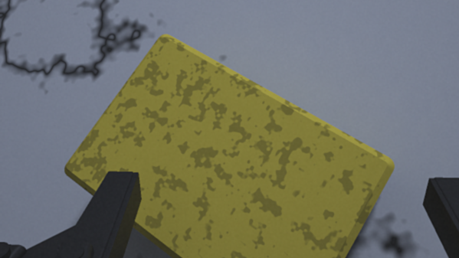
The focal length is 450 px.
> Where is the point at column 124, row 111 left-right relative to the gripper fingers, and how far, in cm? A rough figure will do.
left 5 cm
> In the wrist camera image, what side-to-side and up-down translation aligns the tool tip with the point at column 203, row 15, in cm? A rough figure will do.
left 3 cm / up 2 cm
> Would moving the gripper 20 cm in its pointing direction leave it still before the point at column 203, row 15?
no
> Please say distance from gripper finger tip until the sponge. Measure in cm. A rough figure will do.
approximately 2 cm
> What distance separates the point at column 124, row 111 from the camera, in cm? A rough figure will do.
approximately 14 cm
